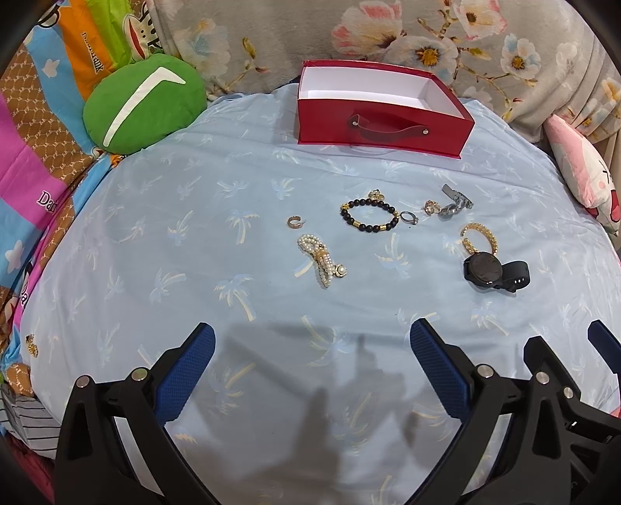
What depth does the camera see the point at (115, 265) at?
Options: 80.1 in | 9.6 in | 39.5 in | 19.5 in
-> 9.6 in
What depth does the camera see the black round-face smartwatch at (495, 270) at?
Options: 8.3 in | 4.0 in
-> 8.3 in
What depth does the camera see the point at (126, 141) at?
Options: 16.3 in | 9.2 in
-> 16.3 in
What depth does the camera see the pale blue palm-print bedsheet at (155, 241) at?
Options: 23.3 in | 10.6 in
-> 10.6 in
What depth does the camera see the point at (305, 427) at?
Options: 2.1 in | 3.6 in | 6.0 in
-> 6.0 in
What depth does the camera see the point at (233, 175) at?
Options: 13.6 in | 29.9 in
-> 13.6 in
